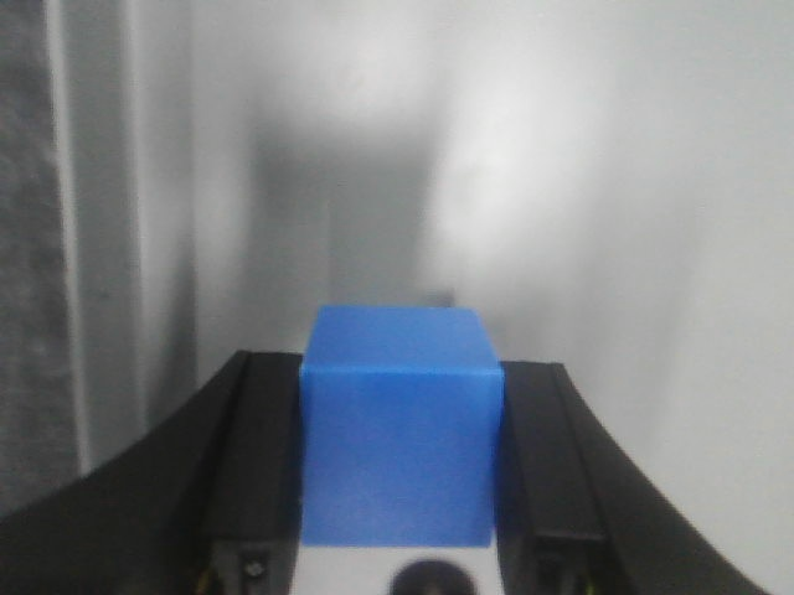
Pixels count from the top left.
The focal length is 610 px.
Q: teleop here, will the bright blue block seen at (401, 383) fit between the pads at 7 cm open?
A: Yes.
